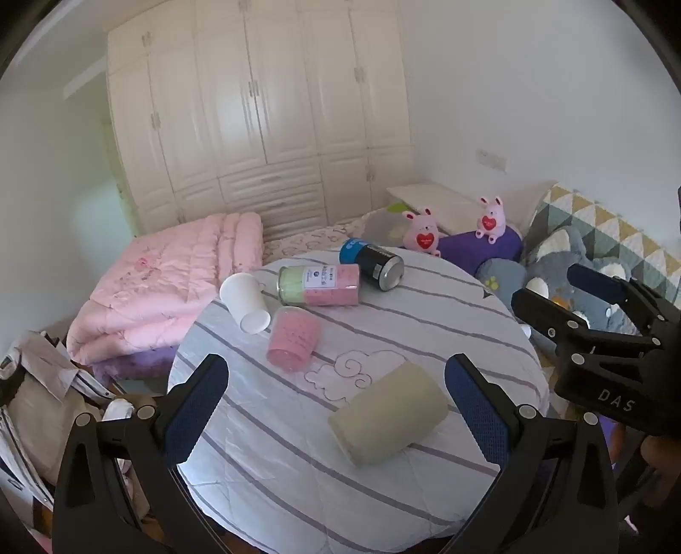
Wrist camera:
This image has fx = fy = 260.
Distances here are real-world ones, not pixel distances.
1. Now find how far the spot at (185, 287) is from the spot at (476, 342).
That's roughly 3.1ft.
2. Can you tell how far the spot at (236, 219) is from the camera?
4.9ft from the camera.
3. Could you check if the spot at (301, 76) is closer to the camera than 2ft? True or false?
False
4. I'd like the distance from the camera to the spot at (185, 287).
Maybe 2.8ft.
5. Is the spot at (139, 258) further away from the camera than the spot at (271, 144)? True or false?
False
6. depth of the spot at (294, 110)
The camera is 5.3ft from the spot at (294, 110).
7. What depth would a depth sensor at the camera report for the spot at (476, 342)?
It's 1.1ft away.
